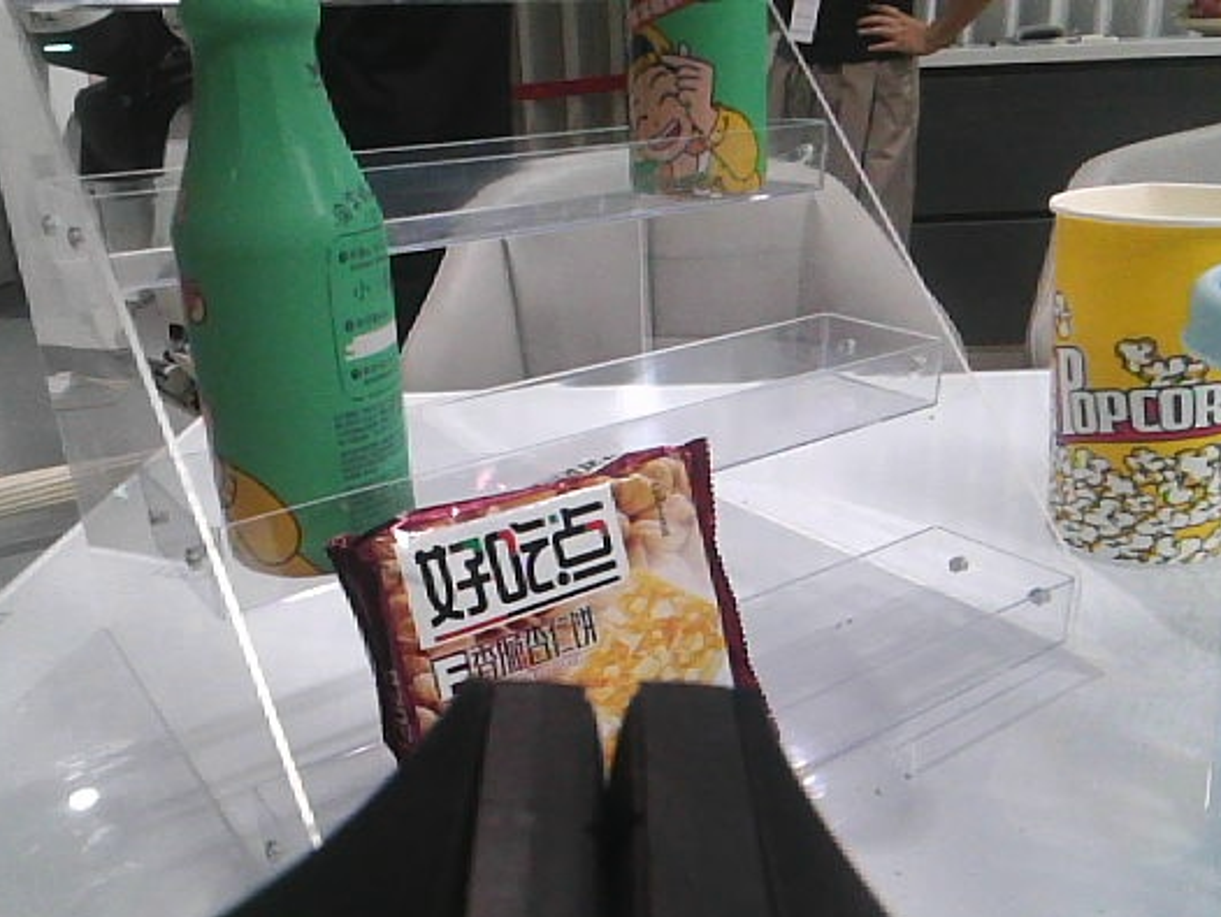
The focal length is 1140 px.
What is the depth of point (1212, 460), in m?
0.559
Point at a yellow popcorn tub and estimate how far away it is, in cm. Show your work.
Position in the image: (1147, 372)
Edge pixels: (1158, 563), (1190, 184)
Span in the image = sqrt((1190 - 1158)^2 + (563 - 184)^2) = 380 px
Physical span ≈ 19.8 cm
Distance = focal length * physical span / span in the image = 1140 * 19.8 / 380 = 59.4 cm
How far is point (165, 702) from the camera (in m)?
0.508
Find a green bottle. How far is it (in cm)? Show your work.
Position in the image: (289, 279)
Edge pixels: (184, 294), (390, 274)
Span in the image = sqrt((390 - 184)^2 + (294 - 274)^2) = 207 px
Physical span ≈ 6.3 cm
Distance = focal length * physical span / span in the image = 1140 * 6.3 / 207 = 34.7 cm
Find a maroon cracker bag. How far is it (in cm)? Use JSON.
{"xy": [551, 593], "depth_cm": 37.1}
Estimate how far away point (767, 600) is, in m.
0.572
